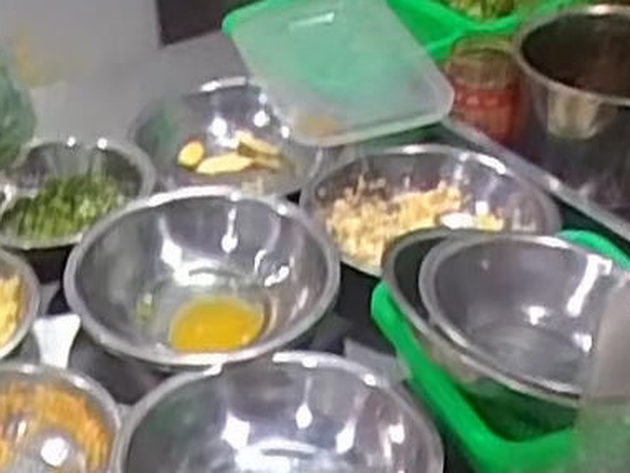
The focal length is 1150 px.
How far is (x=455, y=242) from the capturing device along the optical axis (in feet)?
2.520

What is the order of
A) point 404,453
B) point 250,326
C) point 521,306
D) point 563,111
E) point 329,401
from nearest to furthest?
point 404,453 < point 329,401 < point 521,306 < point 250,326 < point 563,111

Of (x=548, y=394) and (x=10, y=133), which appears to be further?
(x=10, y=133)

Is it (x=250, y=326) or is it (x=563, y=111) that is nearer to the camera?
(x=250, y=326)

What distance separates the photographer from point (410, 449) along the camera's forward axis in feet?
2.098

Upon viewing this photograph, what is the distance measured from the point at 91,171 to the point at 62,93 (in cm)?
20.0

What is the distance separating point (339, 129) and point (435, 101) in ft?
0.300

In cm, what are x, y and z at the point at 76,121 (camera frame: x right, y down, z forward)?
(-23.6, -11.5, 112.8)

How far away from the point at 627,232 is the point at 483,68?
0.721 feet

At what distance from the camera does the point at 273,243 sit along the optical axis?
0.838m

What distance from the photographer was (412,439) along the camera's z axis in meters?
0.650

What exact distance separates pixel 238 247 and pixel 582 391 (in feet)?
0.975

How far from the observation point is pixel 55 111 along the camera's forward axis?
1.107 meters

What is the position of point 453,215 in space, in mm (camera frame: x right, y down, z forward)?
(111, -16, 939)

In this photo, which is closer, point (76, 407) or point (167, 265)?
point (76, 407)

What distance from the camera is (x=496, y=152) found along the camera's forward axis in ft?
3.076

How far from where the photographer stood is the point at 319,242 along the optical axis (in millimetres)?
826

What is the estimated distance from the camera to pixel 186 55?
105.0 cm

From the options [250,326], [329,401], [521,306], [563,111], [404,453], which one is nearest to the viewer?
[404,453]

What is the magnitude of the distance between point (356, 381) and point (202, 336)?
17.0 centimetres

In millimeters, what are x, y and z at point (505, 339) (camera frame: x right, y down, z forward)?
(122, 67, 755)

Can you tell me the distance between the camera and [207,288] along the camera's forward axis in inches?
33.84

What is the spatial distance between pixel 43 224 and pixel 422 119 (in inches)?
12.82
